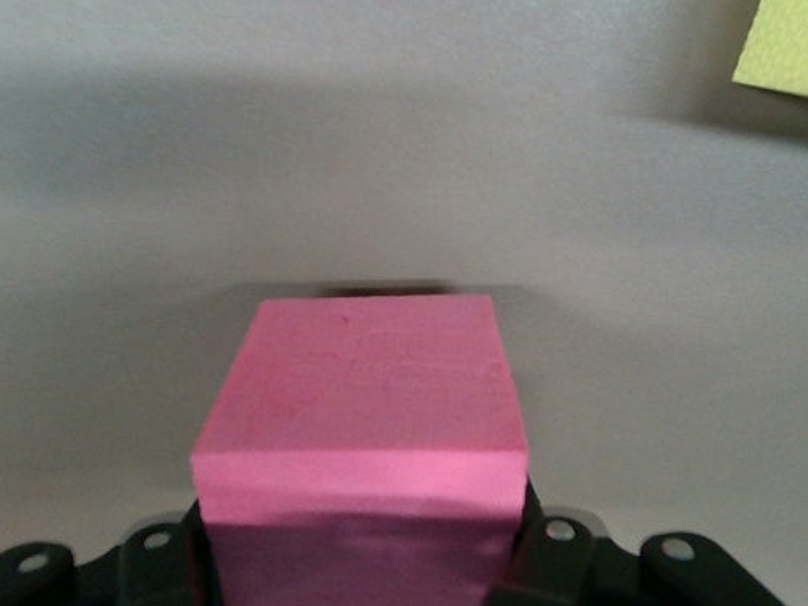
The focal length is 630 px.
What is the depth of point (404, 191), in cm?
17.3
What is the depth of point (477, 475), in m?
0.11
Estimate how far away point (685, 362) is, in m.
0.19
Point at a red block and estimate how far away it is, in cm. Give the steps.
Position in the image: (359, 456)
Opposite edges: (193, 460), (526, 460)
Size in pixels = 526 - 193 = 333 px
Physical size ≈ 5.8 cm
Depth = focal length × physical size / size in pixels = 630 × 5.8 / 333 = 11.0 cm
